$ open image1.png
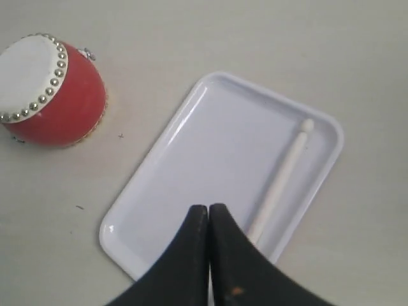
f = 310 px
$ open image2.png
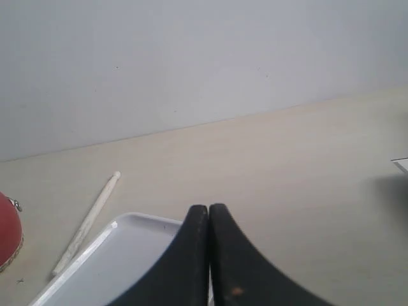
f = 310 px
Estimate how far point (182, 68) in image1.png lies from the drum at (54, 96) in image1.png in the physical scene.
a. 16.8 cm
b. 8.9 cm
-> a. 16.8 cm
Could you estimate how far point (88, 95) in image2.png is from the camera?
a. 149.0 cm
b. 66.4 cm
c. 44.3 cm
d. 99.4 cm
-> b. 66.4 cm
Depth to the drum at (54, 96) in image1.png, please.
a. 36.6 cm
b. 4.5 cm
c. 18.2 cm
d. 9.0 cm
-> a. 36.6 cm
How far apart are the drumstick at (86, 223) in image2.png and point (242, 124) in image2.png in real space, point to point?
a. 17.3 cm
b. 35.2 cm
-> b. 35.2 cm
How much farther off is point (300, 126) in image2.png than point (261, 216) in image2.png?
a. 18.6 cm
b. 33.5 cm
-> a. 18.6 cm
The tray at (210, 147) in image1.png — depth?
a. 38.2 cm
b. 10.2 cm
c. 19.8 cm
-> a. 38.2 cm
